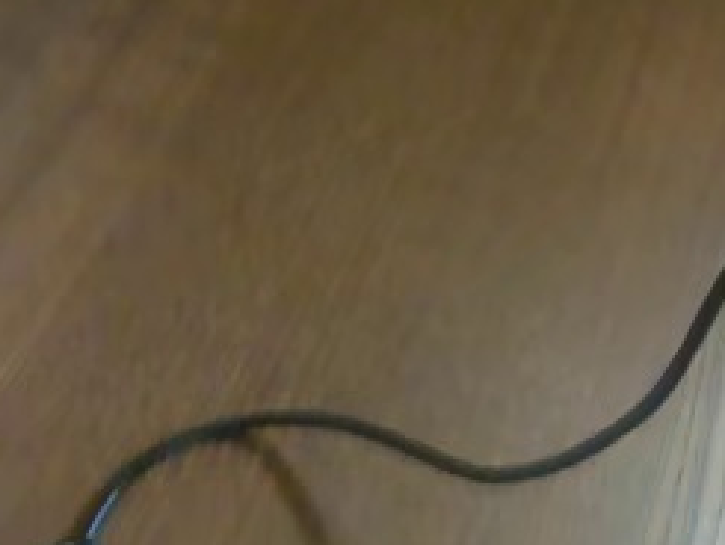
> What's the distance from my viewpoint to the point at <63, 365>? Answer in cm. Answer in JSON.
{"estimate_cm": 39}
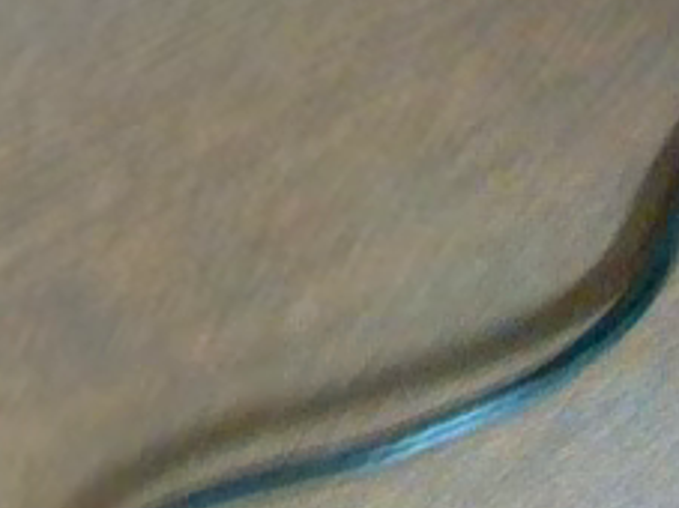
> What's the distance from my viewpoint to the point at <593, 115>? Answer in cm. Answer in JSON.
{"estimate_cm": 23}
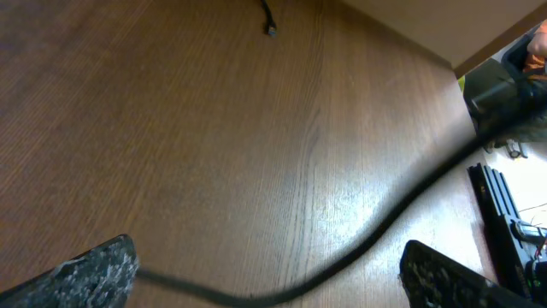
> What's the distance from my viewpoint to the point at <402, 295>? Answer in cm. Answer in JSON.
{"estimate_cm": 31}
